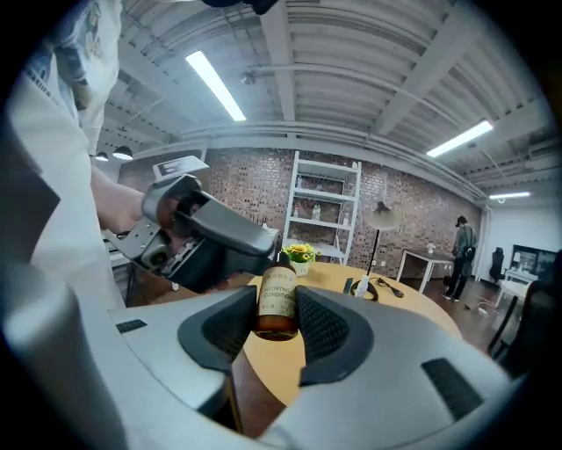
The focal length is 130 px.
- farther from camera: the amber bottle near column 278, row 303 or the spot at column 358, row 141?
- the spot at column 358, row 141
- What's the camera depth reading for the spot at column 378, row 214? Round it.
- 0.5 m
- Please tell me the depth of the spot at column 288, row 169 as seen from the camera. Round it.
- 2.6 m
